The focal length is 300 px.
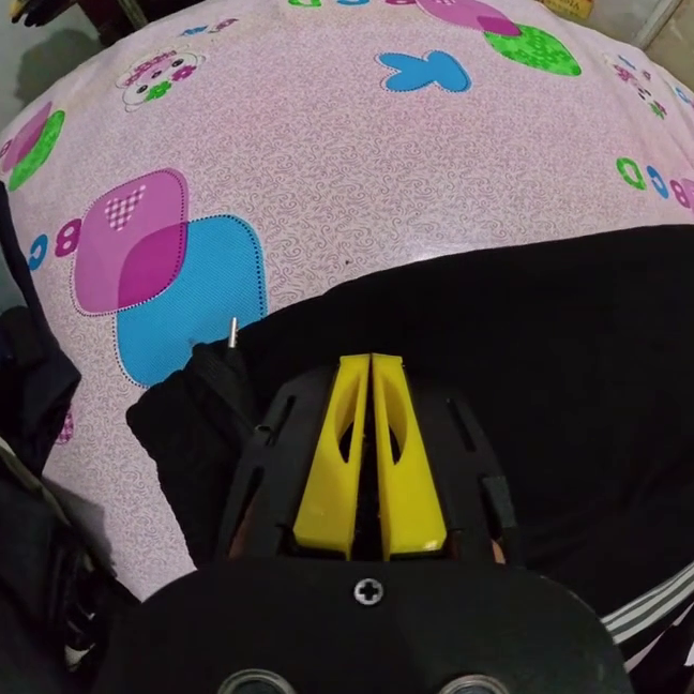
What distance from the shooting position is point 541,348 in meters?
0.16

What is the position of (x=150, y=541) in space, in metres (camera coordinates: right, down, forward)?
(-0.140, 0.133, 0.157)

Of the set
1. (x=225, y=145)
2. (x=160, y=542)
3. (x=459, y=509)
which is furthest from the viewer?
(x=225, y=145)

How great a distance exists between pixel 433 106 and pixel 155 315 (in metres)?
0.24

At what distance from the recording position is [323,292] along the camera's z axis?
17.1 centimetres

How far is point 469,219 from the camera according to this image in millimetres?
170

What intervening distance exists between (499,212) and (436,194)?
4.3cm

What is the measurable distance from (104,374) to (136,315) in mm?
49

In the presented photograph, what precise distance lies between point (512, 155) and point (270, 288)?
193 millimetres

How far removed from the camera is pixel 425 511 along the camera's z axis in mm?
64

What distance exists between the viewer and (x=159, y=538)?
157 mm

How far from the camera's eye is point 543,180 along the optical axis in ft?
0.56

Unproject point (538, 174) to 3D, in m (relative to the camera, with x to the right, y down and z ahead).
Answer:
(0.136, -0.127, 0.172)

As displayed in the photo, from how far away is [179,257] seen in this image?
0.17 meters

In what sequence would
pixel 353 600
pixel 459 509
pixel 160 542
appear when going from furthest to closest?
pixel 160 542 > pixel 459 509 > pixel 353 600

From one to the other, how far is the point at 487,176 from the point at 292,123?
0.460 feet

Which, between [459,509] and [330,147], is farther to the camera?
[330,147]

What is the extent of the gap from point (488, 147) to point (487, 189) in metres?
0.04

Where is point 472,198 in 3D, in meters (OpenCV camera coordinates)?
(0.079, -0.096, 0.171)

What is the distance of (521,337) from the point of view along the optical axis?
161 millimetres

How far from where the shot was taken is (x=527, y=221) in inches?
6.63

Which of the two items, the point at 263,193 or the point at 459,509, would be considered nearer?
the point at 459,509
